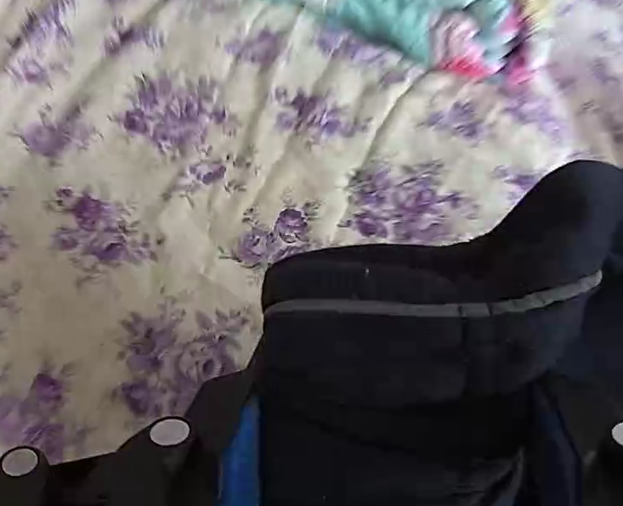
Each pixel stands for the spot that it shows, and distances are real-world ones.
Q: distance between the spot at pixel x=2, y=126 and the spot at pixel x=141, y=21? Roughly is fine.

14 centimetres

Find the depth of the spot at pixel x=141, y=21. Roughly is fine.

35 centimetres

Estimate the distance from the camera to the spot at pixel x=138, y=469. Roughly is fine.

7 centimetres

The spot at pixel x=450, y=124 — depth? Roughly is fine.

35 centimetres

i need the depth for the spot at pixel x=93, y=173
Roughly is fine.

28 centimetres

